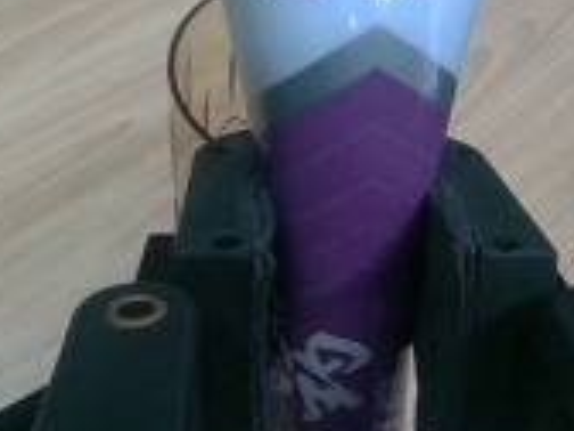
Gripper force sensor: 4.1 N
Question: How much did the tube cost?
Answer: Can't tell from the photo.

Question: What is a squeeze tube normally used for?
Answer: It is used to store and squeeze out a paste or cream.

Question: Which of these two is further from the camera: point (8, 289), point (234, 241)?
Answer: point (8, 289)

Question: Work out how far point (5, 323) is from point (435, 412). Roughly is fine.
Answer: 8 inches

Question: does point (555, 292) exceed 7 inches in distance from the camera
Return a boolean.
Answer: false

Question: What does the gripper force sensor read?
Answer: The gripper force sensor reads 4.1 N.

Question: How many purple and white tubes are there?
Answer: There is one purple and white tube.

Question: How distant is point (292, 107) from point (8, 289)? Roughly is fine.
Answer: 8 inches

